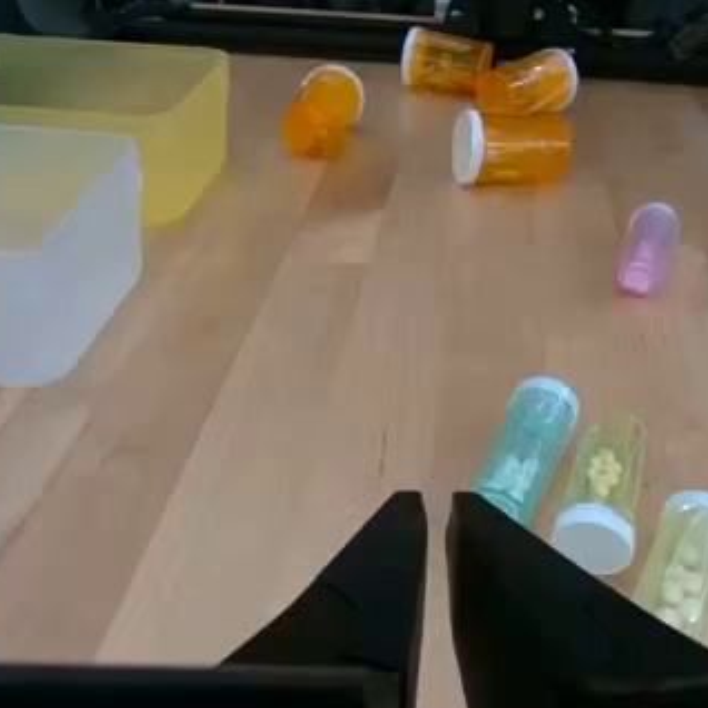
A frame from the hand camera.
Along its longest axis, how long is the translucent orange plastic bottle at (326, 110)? 7.2 centimeters
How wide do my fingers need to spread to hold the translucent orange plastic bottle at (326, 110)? 4.3 centimeters
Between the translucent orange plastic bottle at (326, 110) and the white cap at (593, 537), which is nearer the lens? the white cap
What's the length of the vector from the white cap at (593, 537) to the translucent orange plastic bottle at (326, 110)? 38.9 centimeters
